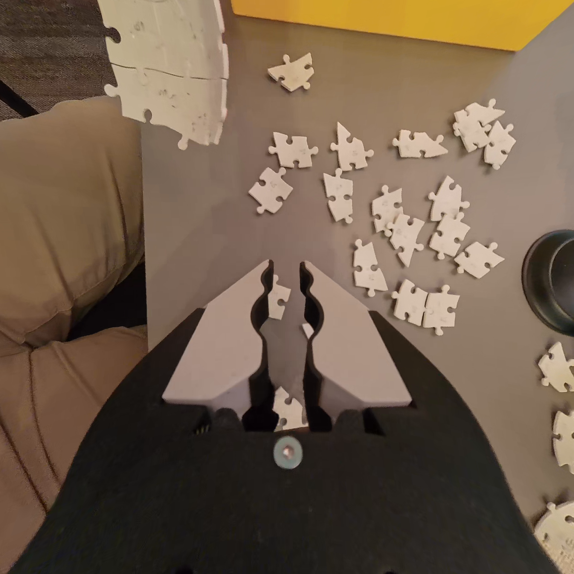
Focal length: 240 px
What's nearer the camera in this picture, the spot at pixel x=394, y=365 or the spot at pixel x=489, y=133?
In the comparison between the spot at pixel x=394, y=365 and the spot at pixel x=489, y=133, the closer to the camera is the spot at pixel x=394, y=365.
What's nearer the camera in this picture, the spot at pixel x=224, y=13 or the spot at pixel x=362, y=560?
In the comparison between the spot at pixel x=224, y=13 and the spot at pixel x=362, y=560, the closer to the camera is the spot at pixel x=362, y=560.
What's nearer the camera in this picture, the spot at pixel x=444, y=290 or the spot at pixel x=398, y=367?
In the comparison between the spot at pixel x=444, y=290 and the spot at pixel x=398, y=367, the closer to the camera is the spot at pixel x=398, y=367.
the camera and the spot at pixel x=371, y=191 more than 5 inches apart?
Yep
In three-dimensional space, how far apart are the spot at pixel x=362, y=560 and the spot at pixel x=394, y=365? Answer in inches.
Going straight from the spot at pixel x=362, y=560 to the spot at pixel x=394, y=365 covers 1.8 inches.
